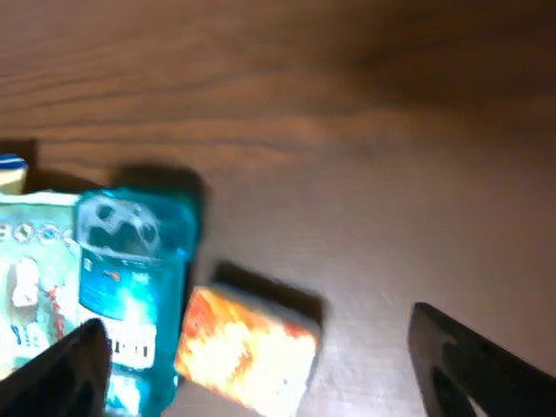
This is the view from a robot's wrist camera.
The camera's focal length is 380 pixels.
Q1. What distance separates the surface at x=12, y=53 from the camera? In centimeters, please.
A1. 24.4 cm

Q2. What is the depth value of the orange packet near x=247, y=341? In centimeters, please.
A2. 18.8 cm

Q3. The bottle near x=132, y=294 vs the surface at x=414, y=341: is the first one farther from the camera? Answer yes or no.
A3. yes

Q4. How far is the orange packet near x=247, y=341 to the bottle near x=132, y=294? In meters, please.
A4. 0.065 m

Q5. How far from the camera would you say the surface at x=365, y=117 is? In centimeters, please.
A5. 19.4 cm

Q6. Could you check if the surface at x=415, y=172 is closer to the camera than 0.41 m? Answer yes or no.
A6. yes

